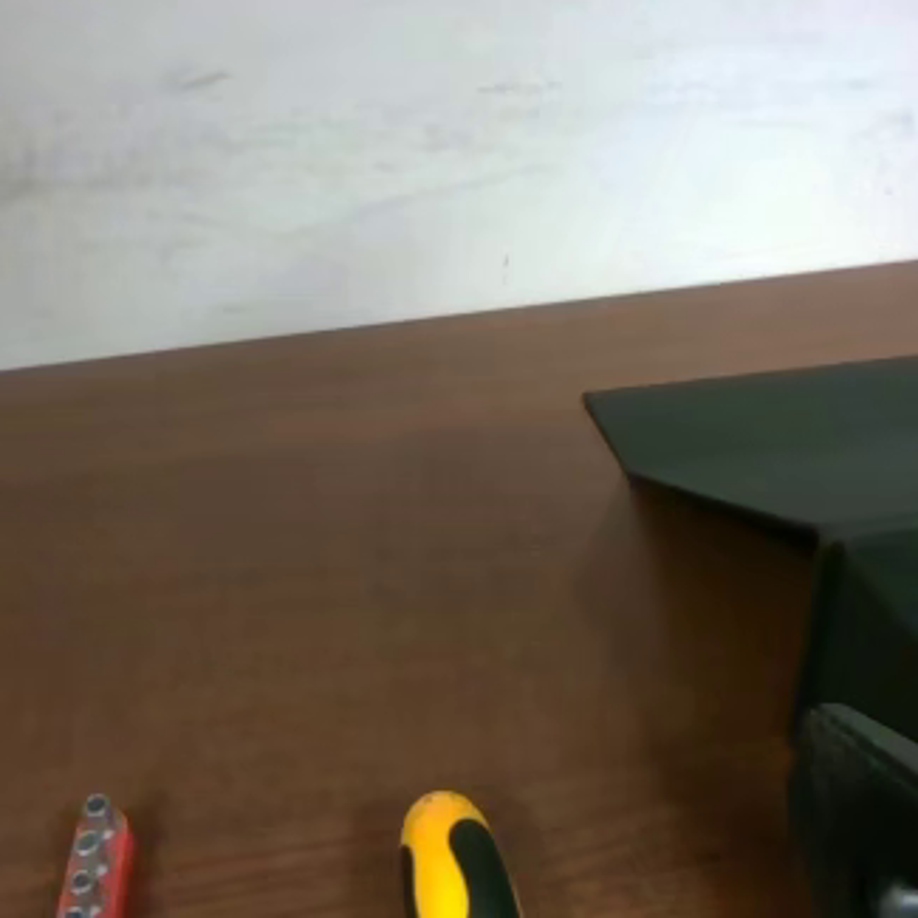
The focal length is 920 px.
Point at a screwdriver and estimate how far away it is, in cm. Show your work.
Location: (456, 868)
Edges: (402, 874), (503, 862)
Size in pixels = sqrt((503 - 402)**2 + (874 - 862)**2) = 102 px
Actual size ~ 2.7 cm
Distance from the camera = focal length * actual size / size in pixels = 920 * 2.7 / 102 = 24.4 cm
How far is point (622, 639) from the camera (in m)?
0.353
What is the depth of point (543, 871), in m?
0.271
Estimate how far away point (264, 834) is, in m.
0.291
